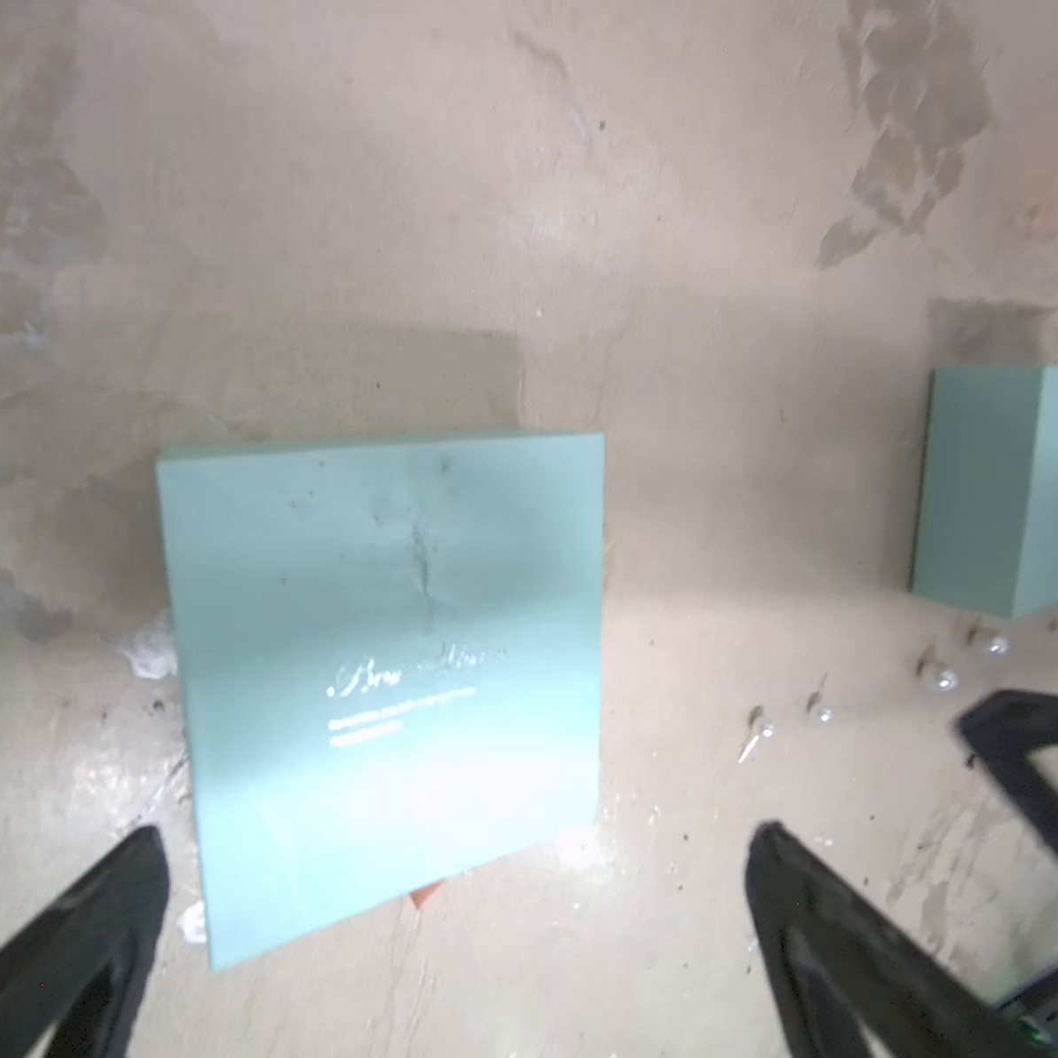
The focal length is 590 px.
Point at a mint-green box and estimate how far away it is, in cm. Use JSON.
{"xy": [1031, 431], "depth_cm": 22.1}
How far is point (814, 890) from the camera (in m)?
0.083
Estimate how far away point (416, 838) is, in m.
0.124
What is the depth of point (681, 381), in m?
0.183
